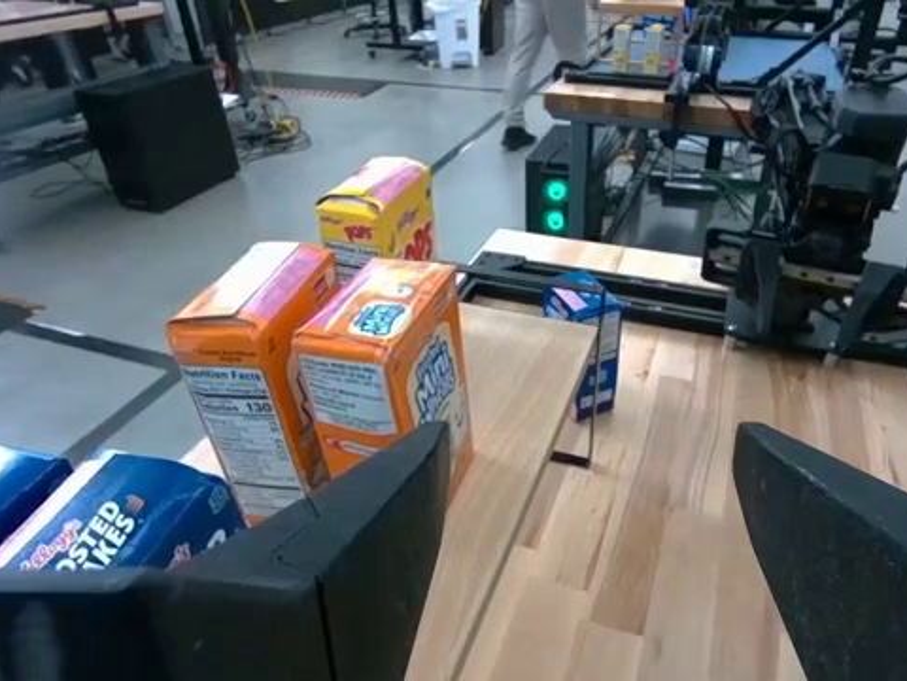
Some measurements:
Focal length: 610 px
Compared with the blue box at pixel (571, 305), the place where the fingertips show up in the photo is lower.
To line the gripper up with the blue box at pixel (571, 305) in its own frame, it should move 12 millimetres right and 93 millimetres down.
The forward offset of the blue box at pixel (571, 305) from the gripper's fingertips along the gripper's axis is 415 millimetres.
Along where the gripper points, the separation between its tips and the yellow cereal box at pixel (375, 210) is 242 millimetres.
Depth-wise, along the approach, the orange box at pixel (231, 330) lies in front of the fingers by 129 millimetres.
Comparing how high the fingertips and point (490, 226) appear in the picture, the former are lower.
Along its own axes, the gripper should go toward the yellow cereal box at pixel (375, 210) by 104 millimetres left and 11 millimetres up.
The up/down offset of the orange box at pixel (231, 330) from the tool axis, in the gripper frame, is 20 millimetres down.
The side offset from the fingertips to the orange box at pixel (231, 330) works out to 133 millimetres left.
